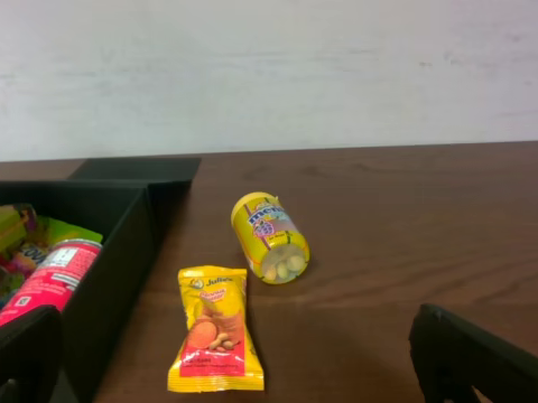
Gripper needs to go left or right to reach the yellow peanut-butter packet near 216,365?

left

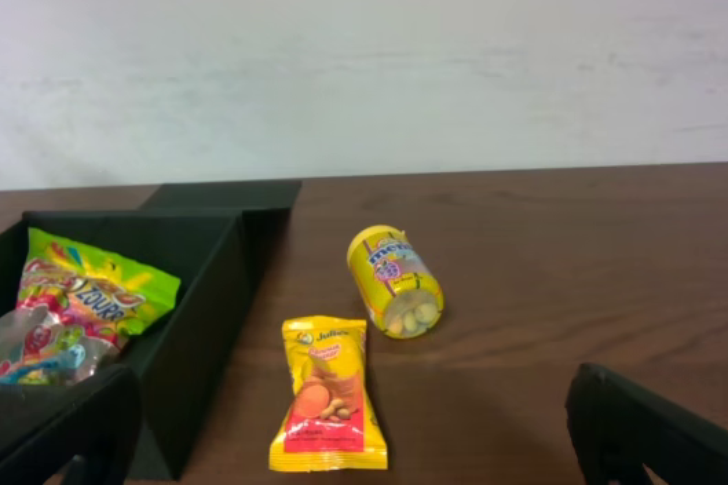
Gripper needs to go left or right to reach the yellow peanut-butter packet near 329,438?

left

